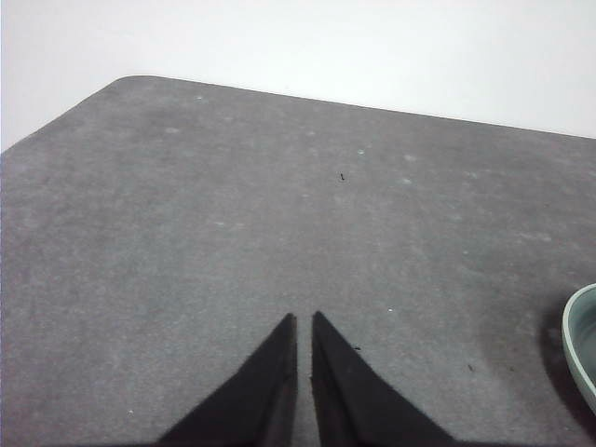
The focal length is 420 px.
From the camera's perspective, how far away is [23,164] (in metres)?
0.410

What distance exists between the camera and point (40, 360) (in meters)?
0.236

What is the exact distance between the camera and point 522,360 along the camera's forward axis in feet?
0.926

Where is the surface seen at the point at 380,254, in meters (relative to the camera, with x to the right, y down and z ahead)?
(0.065, 0.026, 0.362)

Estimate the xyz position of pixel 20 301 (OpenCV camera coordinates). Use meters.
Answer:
(-0.180, 0.049, 0.269)

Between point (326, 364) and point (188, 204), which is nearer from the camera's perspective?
point (326, 364)

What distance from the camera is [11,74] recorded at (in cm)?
69.3

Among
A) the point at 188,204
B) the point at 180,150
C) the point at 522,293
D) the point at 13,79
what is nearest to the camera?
the point at 522,293

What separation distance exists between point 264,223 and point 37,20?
55.9 cm

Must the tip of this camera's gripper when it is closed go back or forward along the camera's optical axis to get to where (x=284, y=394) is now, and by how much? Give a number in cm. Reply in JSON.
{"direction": "back", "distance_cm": 2.9}

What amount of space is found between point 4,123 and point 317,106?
21.48 inches

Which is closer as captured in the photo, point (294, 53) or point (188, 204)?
point (188, 204)

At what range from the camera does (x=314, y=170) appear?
0.486 meters

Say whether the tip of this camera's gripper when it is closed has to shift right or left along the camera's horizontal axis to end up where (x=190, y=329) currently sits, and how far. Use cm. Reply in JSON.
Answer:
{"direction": "left", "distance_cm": 7.3}

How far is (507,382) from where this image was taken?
10.44 inches

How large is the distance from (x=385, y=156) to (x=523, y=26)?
0.331 meters

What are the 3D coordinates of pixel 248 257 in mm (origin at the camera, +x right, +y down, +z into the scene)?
(-45, 27, 335)

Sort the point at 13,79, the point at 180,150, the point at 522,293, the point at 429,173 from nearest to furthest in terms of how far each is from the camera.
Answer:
the point at 522,293 < the point at 180,150 < the point at 429,173 < the point at 13,79

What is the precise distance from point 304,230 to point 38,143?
304mm

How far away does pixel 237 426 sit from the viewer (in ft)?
0.231

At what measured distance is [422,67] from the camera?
68.3 cm

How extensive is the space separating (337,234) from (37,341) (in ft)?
0.773

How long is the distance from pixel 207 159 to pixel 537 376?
1.208 ft

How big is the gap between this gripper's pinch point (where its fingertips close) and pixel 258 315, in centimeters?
16.8

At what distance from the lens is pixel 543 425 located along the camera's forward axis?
0.795 ft

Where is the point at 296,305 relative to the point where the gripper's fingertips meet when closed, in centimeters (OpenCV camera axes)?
(-0.7, 2.8, 17.4)
